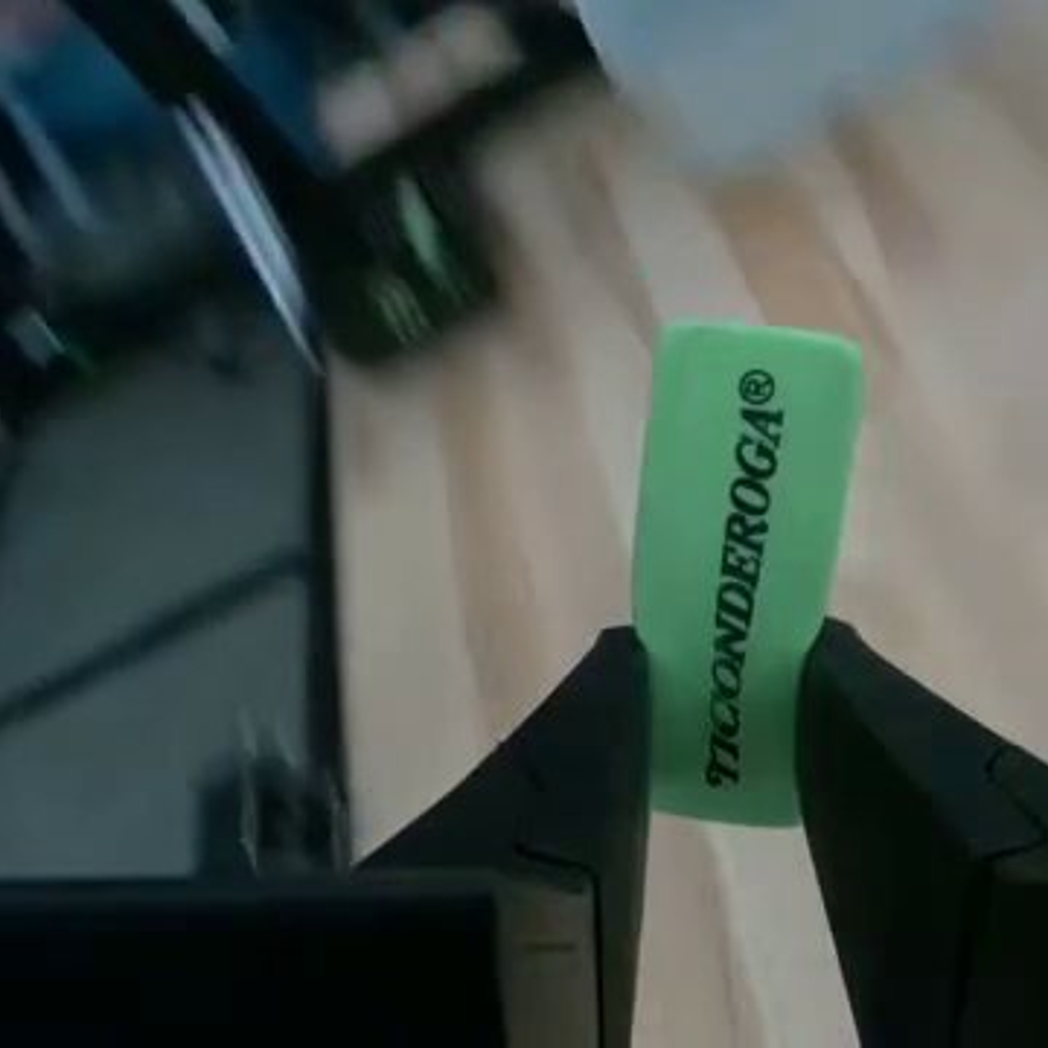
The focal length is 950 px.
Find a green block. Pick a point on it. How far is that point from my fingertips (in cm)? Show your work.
Where the fingertips would meet: at (737, 680), depth: about 10.9 cm
Green block: at (743, 569), depth: about 9.8 cm
Forward = object depth - fingertip depth = 9.8 - 10.9 = -1.1 cm
Right of the fingertips: about 0.0 cm
Down from the fingertips: about -1.3 cm
Total distance = sqrt(forward^2 + right^2 + down^2) = sqrt((-1.1)^2 + 0.0^2 + (-1.3)^2) = 1.7 cm
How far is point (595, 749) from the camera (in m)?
0.076
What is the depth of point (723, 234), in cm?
46.8
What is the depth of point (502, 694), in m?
0.376
